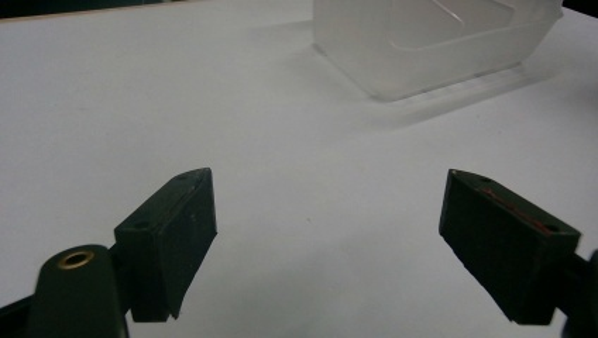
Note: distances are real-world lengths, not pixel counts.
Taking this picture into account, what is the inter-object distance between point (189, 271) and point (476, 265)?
0.264ft

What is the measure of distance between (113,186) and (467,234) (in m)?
0.224

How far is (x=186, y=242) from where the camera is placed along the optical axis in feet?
0.255

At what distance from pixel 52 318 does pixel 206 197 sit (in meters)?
0.046

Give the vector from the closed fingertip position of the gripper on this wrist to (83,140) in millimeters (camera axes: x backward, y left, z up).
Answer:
(-132, 183, 31)

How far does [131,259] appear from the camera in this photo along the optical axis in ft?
0.218

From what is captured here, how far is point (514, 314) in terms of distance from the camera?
0.075m

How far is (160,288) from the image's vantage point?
6.8 centimetres

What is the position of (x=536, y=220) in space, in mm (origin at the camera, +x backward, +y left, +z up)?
(-74, -58, -13)

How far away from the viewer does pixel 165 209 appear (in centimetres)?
7.3

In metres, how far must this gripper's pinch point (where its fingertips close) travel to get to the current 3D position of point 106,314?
0.078

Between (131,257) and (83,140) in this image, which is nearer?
(131,257)

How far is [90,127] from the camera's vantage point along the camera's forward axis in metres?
0.258

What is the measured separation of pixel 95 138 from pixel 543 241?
29.0 cm

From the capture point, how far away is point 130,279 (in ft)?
0.218

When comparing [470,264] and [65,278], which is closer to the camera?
[65,278]

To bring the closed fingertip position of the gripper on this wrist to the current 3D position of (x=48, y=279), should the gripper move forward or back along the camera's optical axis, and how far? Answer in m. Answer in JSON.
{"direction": "back", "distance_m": 0.056}

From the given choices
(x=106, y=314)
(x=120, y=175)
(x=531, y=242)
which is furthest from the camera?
(x=120, y=175)

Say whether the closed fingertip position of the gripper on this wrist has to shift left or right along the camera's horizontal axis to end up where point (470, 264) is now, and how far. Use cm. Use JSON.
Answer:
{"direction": "right", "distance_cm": 4.1}

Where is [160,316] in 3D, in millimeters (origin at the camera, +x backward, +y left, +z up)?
(-70, 32, -34)

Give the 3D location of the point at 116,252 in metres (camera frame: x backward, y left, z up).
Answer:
(-0.067, 0.040, -0.018)

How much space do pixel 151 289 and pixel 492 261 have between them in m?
0.087

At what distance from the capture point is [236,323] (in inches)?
7.01

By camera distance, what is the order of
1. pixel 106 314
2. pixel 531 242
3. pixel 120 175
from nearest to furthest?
pixel 106 314, pixel 531 242, pixel 120 175

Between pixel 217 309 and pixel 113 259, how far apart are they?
0.434 ft

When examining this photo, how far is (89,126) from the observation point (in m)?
0.259
